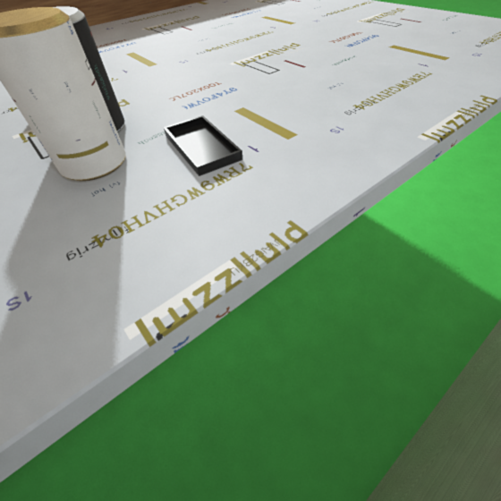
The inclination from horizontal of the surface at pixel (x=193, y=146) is 0°.
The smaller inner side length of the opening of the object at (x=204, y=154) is 4.4 cm.
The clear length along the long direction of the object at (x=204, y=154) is 8.8 cm.
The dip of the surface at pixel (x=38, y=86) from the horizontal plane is 90°.
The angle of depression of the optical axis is 50°.
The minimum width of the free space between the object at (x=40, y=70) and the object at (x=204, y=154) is 4.9 cm.
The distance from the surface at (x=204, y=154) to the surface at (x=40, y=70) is 14.1 cm.
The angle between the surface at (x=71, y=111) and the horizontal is 90°.
